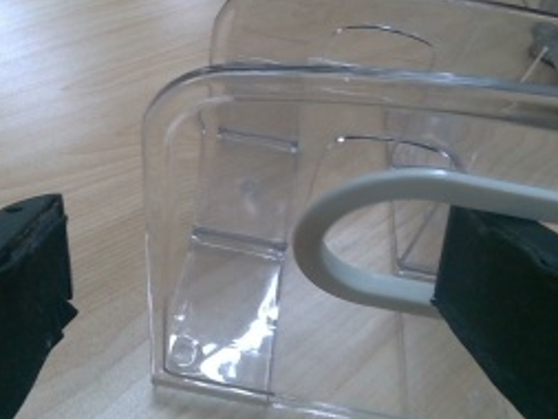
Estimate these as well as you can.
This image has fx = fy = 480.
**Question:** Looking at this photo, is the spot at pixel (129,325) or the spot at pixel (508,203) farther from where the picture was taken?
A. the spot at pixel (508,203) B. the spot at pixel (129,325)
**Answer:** B

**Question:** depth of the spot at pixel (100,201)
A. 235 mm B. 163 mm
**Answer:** A

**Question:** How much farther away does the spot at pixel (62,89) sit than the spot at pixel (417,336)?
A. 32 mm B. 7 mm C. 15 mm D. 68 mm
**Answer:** D

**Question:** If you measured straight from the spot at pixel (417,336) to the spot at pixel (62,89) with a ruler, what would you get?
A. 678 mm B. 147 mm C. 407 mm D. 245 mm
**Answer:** D

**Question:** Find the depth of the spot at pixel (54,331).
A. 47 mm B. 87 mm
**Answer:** B

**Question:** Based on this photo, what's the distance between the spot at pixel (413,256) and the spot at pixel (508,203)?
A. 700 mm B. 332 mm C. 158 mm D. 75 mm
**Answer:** C

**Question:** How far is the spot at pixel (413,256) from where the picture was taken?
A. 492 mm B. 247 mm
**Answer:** B

